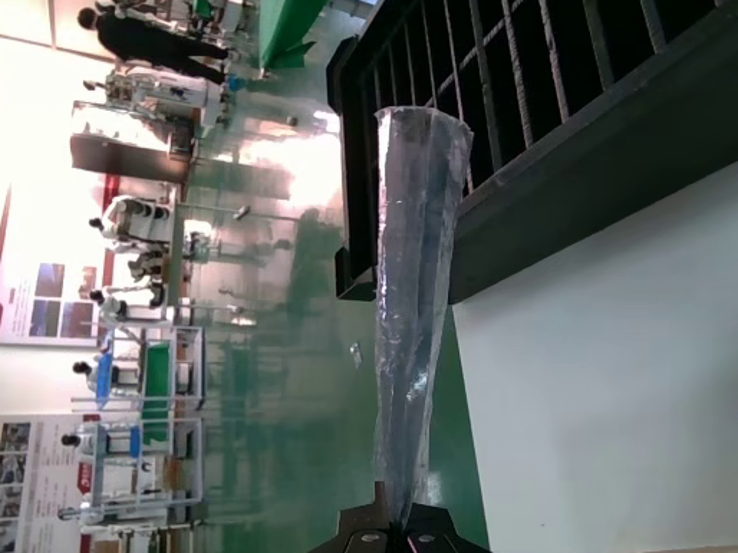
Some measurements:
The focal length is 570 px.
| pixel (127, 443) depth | 587.4 centimeters |
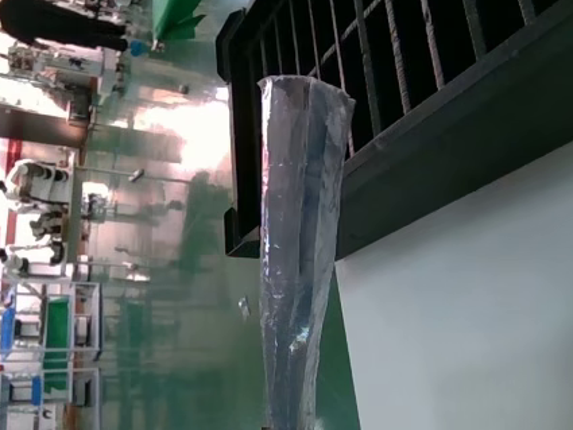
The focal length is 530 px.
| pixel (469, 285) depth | 52.5 centimeters |
